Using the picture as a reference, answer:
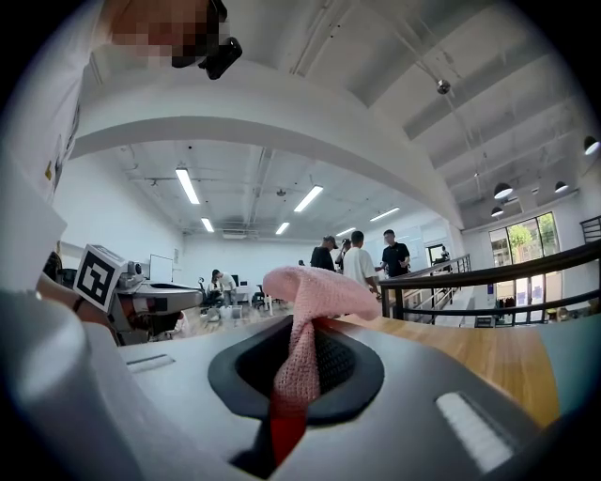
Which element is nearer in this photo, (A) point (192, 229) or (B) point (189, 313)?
(B) point (189, 313)

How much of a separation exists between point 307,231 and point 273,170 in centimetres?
415.0

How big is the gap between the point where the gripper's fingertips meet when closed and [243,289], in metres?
5.951

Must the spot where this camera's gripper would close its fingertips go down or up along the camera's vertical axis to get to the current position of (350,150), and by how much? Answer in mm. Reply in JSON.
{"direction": "up", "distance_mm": 946}

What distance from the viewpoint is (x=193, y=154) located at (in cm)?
221.5

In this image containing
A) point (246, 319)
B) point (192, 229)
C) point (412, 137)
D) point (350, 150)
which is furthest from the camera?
point (192, 229)

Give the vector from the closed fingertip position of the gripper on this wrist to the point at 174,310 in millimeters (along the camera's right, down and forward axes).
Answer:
(-173, 42, 46)

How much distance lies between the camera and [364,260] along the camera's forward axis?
156.7 centimetres

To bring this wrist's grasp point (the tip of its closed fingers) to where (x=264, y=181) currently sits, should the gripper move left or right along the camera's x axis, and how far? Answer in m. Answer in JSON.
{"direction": "left", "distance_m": 0.914}

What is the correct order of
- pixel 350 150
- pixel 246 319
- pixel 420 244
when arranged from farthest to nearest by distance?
pixel 420 244 > pixel 246 319 > pixel 350 150

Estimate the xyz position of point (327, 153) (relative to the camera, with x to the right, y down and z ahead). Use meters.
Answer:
(0.260, -0.851, 1.192)

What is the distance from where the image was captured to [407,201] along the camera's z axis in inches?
184.25

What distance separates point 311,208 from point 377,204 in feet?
9.487

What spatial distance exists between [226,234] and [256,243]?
54.67 inches

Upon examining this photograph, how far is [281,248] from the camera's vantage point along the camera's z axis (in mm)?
6621

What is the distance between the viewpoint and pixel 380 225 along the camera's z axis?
6026 mm

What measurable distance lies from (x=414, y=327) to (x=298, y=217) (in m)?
6.074

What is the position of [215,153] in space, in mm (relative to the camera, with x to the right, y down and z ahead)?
(-1713, -1844, 2361)

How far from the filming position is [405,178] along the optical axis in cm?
160.9

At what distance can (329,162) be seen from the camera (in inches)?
51.02

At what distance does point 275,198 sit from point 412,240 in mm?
5426

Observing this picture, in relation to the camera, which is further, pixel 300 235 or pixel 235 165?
pixel 300 235

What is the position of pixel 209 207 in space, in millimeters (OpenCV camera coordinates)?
(-3067, -1263, 4314)

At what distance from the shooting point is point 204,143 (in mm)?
2043

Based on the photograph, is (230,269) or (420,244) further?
(230,269)

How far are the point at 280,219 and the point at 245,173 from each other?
330.7cm

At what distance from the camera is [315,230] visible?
7.338m
